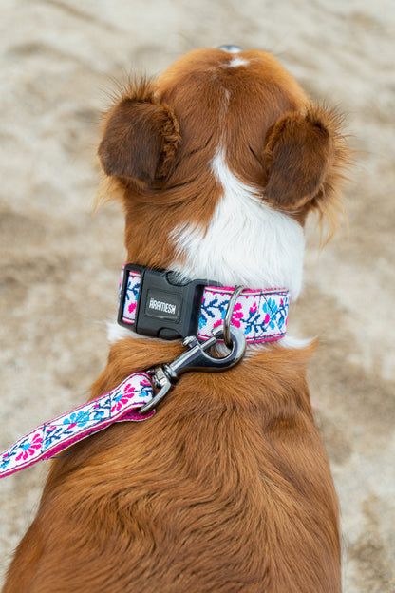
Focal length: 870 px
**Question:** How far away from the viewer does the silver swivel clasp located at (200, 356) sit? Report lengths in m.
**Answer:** 0.474 m

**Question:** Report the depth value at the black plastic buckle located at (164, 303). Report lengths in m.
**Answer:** 0.484 m

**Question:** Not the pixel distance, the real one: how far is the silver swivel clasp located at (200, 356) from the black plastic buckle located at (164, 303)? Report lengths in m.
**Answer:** 0.037 m

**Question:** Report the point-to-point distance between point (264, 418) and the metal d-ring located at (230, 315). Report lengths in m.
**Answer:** 0.060 m

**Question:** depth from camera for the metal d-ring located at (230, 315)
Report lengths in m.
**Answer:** 0.471 m

